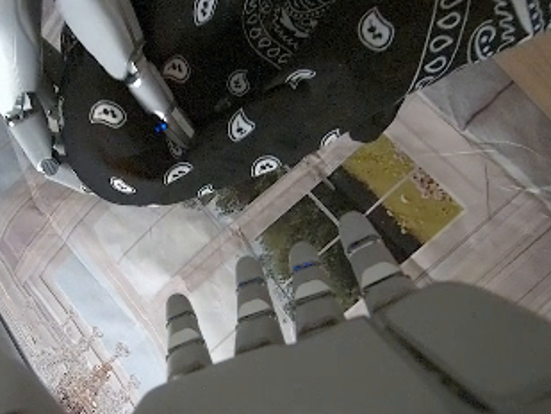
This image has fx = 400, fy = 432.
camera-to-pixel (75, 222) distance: 61.7cm.
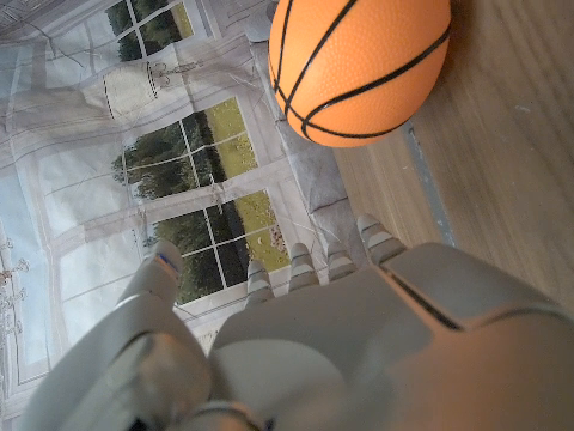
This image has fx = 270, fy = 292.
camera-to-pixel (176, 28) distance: 60.9cm.
